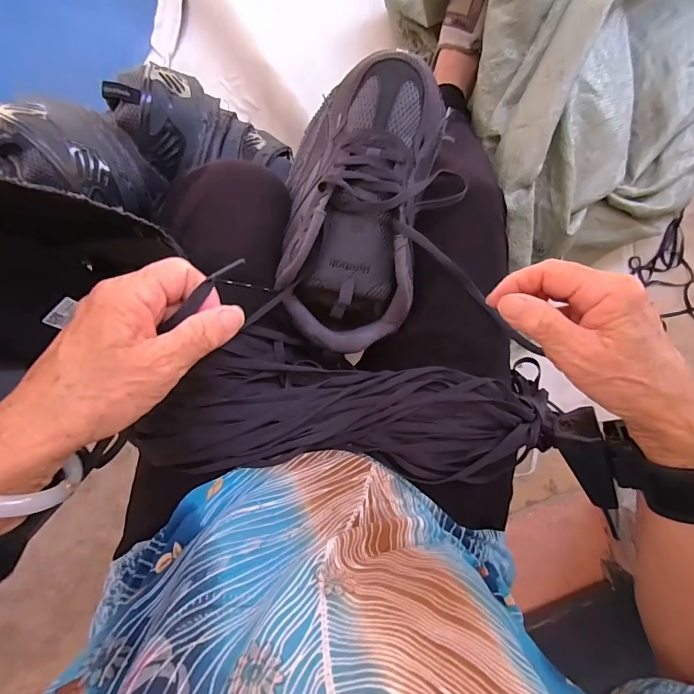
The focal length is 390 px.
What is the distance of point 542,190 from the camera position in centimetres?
56.2

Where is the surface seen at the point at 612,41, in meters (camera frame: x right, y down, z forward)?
(0.401, -0.462, 0.575)

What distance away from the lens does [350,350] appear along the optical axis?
344mm

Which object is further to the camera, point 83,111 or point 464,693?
point 83,111

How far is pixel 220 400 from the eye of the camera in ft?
1.053

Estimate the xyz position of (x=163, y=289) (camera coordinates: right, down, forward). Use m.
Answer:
(-0.099, -0.031, 0.215)

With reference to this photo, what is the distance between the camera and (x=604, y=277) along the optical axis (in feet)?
0.712

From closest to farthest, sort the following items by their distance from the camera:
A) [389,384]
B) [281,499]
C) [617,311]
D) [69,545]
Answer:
1. [617,311]
2. [281,499]
3. [389,384]
4. [69,545]

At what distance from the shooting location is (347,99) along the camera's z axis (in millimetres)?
325

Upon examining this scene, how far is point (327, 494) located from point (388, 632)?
0.377ft

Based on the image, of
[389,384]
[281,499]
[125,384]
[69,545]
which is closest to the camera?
[125,384]

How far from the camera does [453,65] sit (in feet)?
1.939

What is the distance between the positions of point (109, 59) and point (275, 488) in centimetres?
88.6

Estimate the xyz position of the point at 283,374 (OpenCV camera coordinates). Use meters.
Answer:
(-0.055, 0.024, 0.346)

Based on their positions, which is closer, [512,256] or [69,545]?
[512,256]

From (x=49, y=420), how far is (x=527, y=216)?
544mm

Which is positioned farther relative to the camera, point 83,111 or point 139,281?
point 83,111

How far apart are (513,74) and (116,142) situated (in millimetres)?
511

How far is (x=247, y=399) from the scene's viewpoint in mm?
327

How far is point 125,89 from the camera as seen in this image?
404 mm

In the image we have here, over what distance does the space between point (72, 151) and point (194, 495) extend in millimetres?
341

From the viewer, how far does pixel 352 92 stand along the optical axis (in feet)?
1.054

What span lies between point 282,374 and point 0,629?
77.6 centimetres
